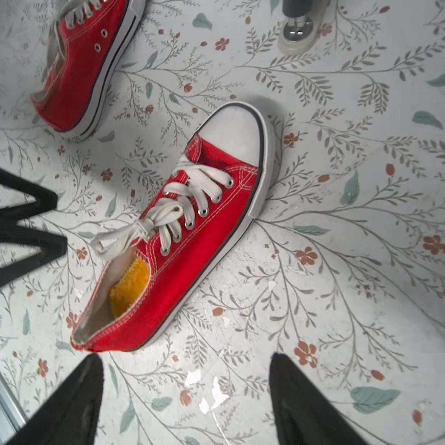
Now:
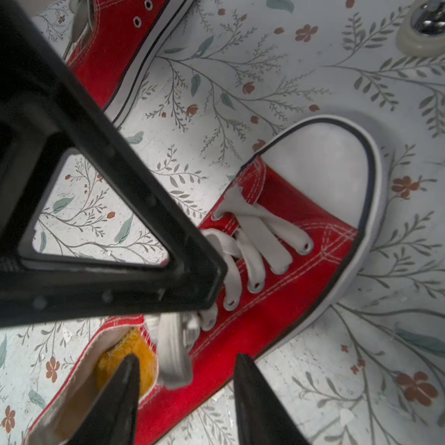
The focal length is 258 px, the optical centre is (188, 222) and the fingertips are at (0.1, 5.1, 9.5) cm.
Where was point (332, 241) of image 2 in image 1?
[245, 176]
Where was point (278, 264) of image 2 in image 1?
[214, 195]
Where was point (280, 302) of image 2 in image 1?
[220, 221]
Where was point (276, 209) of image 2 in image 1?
[210, 163]
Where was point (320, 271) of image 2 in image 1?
[240, 196]
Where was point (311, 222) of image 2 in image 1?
[231, 167]
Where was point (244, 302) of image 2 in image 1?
[198, 223]
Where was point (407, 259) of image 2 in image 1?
[295, 184]
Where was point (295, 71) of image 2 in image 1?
[217, 72]
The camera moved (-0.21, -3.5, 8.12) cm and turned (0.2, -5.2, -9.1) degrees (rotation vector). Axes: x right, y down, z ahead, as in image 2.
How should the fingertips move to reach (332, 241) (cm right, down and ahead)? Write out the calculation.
In image 1: (245, 176)
Lens distortion: small
With the camera's turn undone = (245, 176) rotated by (-0.2, 5.2, 9.1) degrees = (277, 187)
Shift in x = 277 - 332 = -55 px
Pixels from centre = 277 - 188 = 89 px
Depth = (focal length · move right - pixels from centre · move ahead) / shift = (258 · (-0.21) - 89 · 8.12) / (-55) = (-54.18 - 722.68) / (-55) = -776.86 / (-55) = 14.1 cm
Right of the camera = (x - centre x) · depth / focal length = (332 - 188) · 14.1 / 258 = 7.9 cm
Down from the camera = (y - centre y) · depth / focal length = (241 - 222) · 14.1 / 258 = 1.0 cm
Offset = (right, down, depth) - fingertips = (7.9, 1.0, 14.1) - (0.1, 5.1, 9.5) = (7.8, -4.1, 4.6) cm
Would the fingertips close on that exact spot? no
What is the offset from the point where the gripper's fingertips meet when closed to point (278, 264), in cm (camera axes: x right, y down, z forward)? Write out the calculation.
In image 1: (214, 195)
Lens distortion: small
With the camera's turn undone = (214, 195) rotated by (-0.2, 5.2, 9.1) degrees = (242, 202)
Shift in y = 202 - 264 = -62 px
Pixels from centre = 202 - 222 = -20 px
Depth = (focal length · move down - pixels from centre · move ahead) / shift = (258 · (-3.5) - (-20) · 8.12) / (-62) = (-903 - (-162.4)) / (-62) = -740.6 / (-62) = 11.9 cm
Right of the camera ≈ 4.2 cm
Down from the camera ≈ 1.8 cm
Offset = (right, down, depth) - fingertips = (4.2, 1.8, 11.9) - (0.1, 5.1, 9.5) = (4.1, -3.3, 2.4) cm
Would the fingertips close on that exact spot? no
